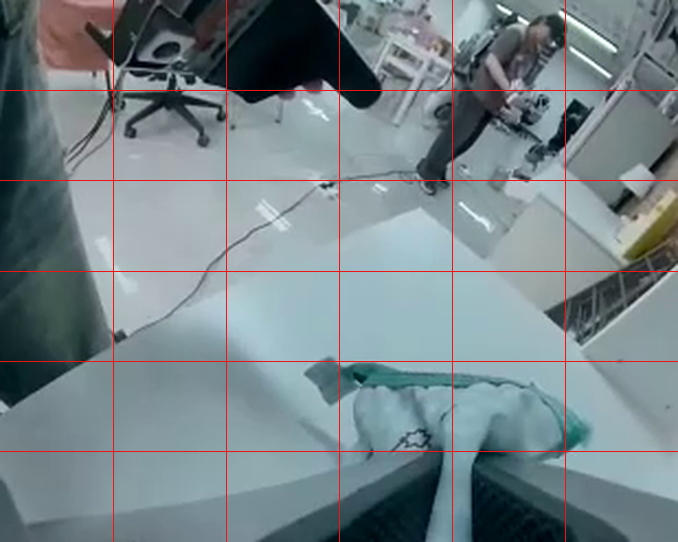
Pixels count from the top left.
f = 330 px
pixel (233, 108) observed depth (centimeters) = 230.8
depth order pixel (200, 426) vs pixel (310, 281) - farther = pixel (310, 281)
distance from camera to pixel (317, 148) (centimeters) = 230.9
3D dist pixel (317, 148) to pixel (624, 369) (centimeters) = 226.5
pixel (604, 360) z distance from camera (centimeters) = 38.7
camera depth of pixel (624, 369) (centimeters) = 36.8
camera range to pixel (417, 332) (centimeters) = 34.3
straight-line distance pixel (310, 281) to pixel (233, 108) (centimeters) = 238.2
